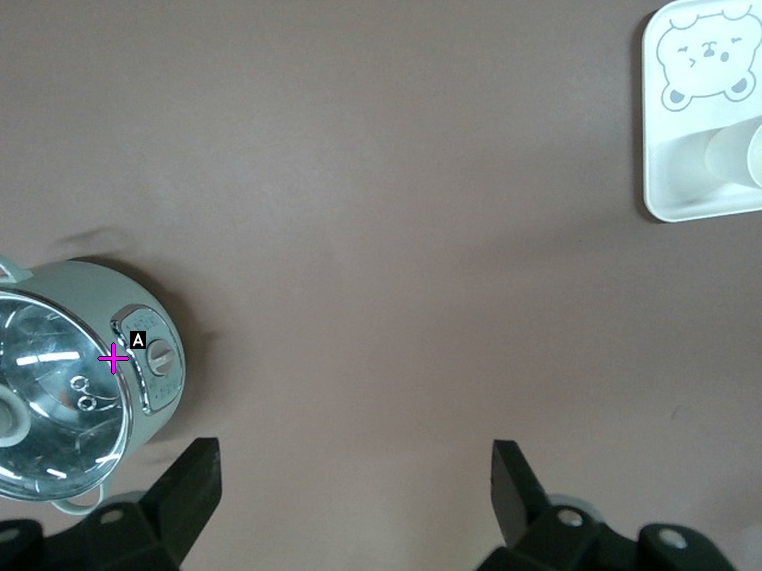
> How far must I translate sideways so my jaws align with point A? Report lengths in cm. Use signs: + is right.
-25.9
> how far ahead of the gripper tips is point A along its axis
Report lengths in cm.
28.7
